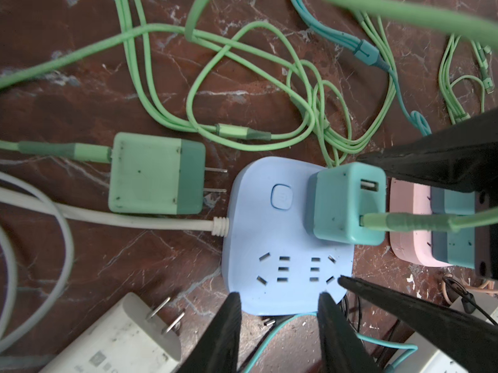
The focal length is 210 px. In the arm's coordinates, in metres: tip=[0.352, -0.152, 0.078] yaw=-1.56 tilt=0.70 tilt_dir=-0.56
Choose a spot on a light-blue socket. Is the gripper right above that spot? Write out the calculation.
Light-blue socket: at (283, 258)
Going straight down, the gripper lands at: (251, 280)
Error right in the picture: about 0.022 m
Error up in the picture: about 0.011 m
Picture right, in the arm's axes = (cos(yaw), sin(yaw)) = (cos(-1.56), sin(-1.56)) = (0.011, -1.000)
Picture up, in the arm's axes = (-sin(yaw), cos(yaw)) = (1.000, 0.011)
Move = error right * picture right + error up * picture up = 0.022 * (0.011, -1.000) + 0.011 * (1.000, 0.011) = (0.011, -0.022) m
Goal = tip + move = (0.352, -0.152) + (0.011, -0.022) = (0.363, -0.174) m
Length of the move = sqrt(0.011^2 + (-0.022)^2) = 0.025 m
Lined up (within 0.02 m)? 0.025 >= 0.02, so no
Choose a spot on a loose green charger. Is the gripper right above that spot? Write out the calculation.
Loose green charger: at (157, 177)
Going straight down, the gripper lands at: (251, 280)
Error right in the picture: about -0.053 m
Error up in the picture: about 0.058 m
Picture right, in the arm's axes = (cos(yaw), sin(yaw)) = (cos(-1.56), sin(-1.56)) = (0.011, -1.000)
Picture up, in the arm's axes = (-sin(yaw), cos(yaw)) = (1.000, 0.011)
Move = error right * picture right + error up * picture up = -0.053 * (0.011, -1.000) + 0.058 * (1.000, 0.011) = (0.057, 0.054) m
Goal = tip + move = (0.352, -0.152) + (0.057, 0.054) = (0.409, -0.098) m
Length of the move = sqrt(0.057^2 + 0.054^2) = 0.079 m
Lined up (within 0.02 m)? 0.079 >= 0.02, so no
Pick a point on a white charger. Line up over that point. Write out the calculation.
White charger: at (118, 339)
Going straight down, the gripper lands at: (251, 280)
Error right in the picture: about -0.067 m
Error up in the picture: about -0.019 m
Picture right, in the arm's axes = (cos(yaw), sin(yaw)) = (cos(-1.56), sin(-1.56)) = (0.011, -1.000)
Picture up, in the arm's axes = (-sin(yaw), cos(yaw)) = (1.000, 0.011)
Move = error right * picture right + error up * picture up = -0.067 * (0.011, -1.000) + (-0.019) * (1.000, 0.011) = (-0.020, 0.067) m
Goal = tip + move = (0.352, -0.152) + (-0.020, 0.067) = (0.332, -0.085) m
Length of the move = sqrt((-0.020)^2 + 0.067^2) = 0.070 m
Lined up to begin with (within 0.02 m)? 0.070 >= 0.02, so no
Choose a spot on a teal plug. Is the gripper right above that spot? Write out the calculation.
Teal plug: at (344, 207)
Going straight down, the gripper lands at: (251, 280)
Error right in the picture: about 0.035 m
Error up in the picture: about 0.042 m
Picture right, in the arm's axes = (cos(yaw), sin(yaw)) = (cos(-1.56), sin(-1.56)) = (0.011, -1.000)
Picture up, in the arm's axes = (-sin(yaw), cos(yaw)) = (1.000, 0.011)
Move = error right * picture right + error up * picture up = 0.035 * (0.011, -1.000) + 0.042 * (1.000, 0.011) = (0.042, -0.035) m
Goal = tip + move = (0.352, -0.152) + (0.042, -0.035) = (0.394, -0.187) m
Length of the move = sqrt(0.042^2 + (-0.035)^2) = 0.055 m
Lined up (within 0.02 m)? 0.055 >= 0.02, so no
